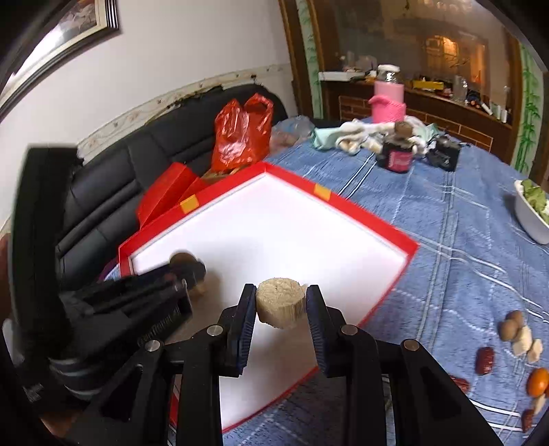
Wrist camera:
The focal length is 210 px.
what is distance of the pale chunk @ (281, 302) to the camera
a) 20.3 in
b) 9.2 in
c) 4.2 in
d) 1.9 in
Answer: c
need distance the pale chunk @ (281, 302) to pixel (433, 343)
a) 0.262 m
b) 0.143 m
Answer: b
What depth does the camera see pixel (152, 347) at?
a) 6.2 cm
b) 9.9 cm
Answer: a
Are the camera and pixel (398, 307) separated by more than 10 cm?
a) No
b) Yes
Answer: b
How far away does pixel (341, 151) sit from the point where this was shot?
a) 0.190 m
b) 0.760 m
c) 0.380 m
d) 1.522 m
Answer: c
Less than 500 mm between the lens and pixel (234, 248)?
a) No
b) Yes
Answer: b
